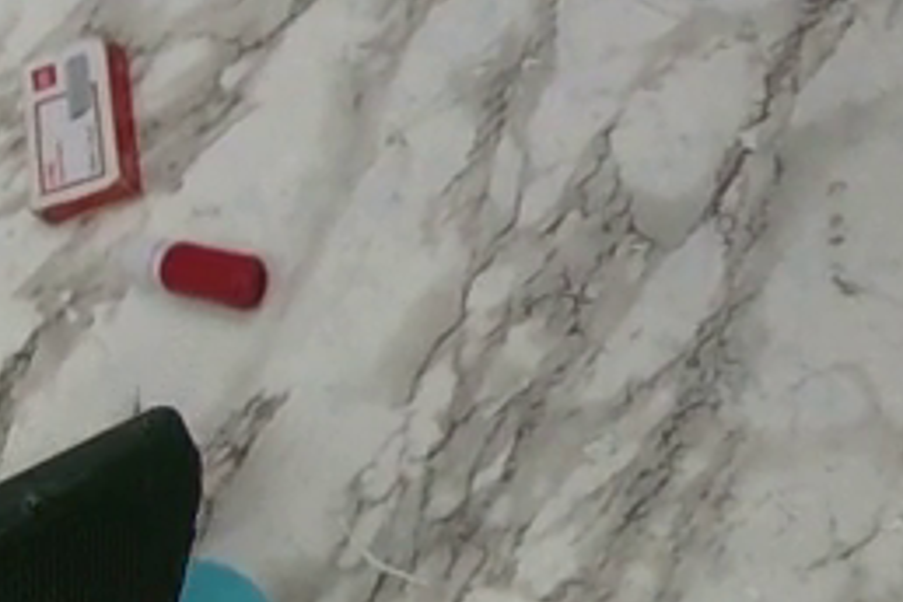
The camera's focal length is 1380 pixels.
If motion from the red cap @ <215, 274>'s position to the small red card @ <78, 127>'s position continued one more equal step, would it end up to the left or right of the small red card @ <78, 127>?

Left.

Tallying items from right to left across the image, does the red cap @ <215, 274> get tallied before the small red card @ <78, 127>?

Yes.

